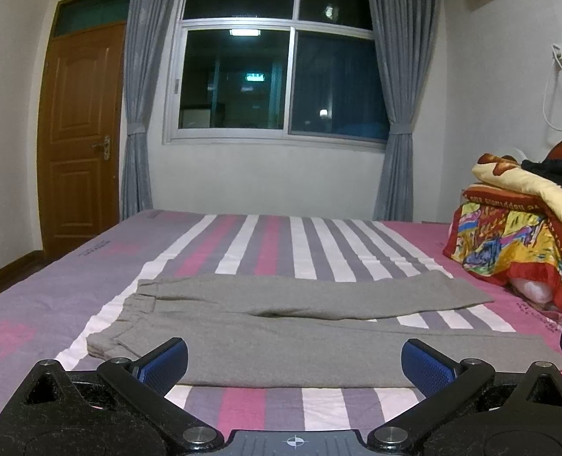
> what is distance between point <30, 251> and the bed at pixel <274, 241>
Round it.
They're about 2.2 meters apart.
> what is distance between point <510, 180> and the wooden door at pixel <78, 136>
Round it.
They're about 2.6 meters apart.
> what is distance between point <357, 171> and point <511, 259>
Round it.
They're about 1.6 meters apart.
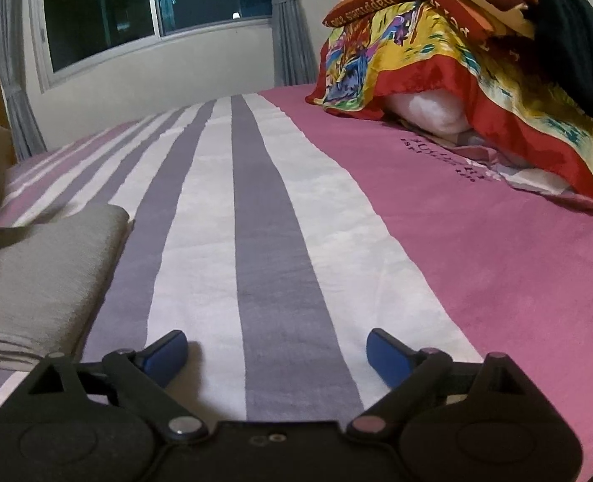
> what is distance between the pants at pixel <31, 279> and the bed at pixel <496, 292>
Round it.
They're about 0.3 meters apart.
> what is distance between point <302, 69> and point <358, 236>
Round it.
They're about 1.8 meters apart.
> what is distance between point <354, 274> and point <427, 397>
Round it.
They're about 0.1 meters apart.
